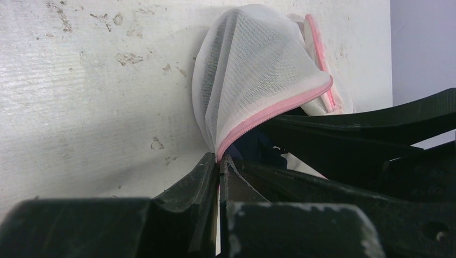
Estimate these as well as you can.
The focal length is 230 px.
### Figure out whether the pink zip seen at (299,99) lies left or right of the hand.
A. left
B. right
B. right

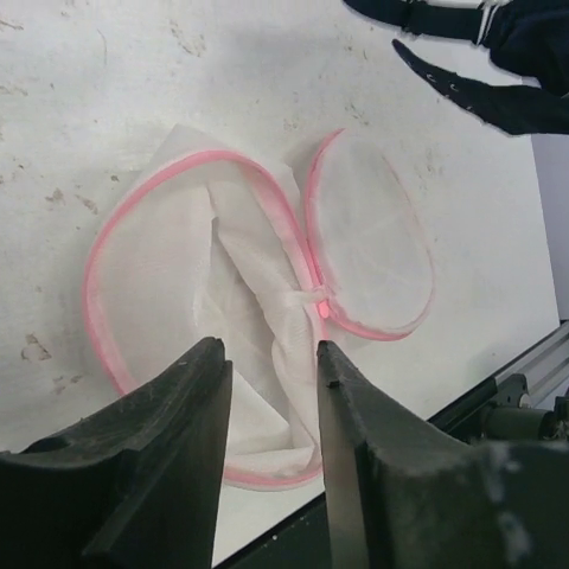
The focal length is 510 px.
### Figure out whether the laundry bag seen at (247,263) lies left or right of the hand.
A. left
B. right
A. left

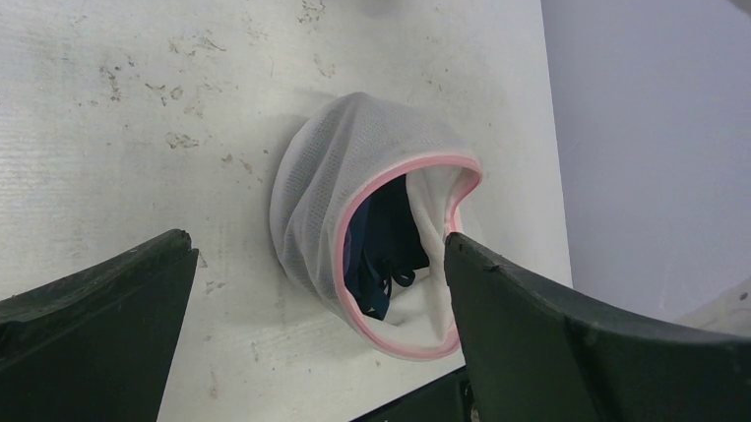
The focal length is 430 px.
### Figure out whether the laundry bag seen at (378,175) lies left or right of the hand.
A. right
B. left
A. right

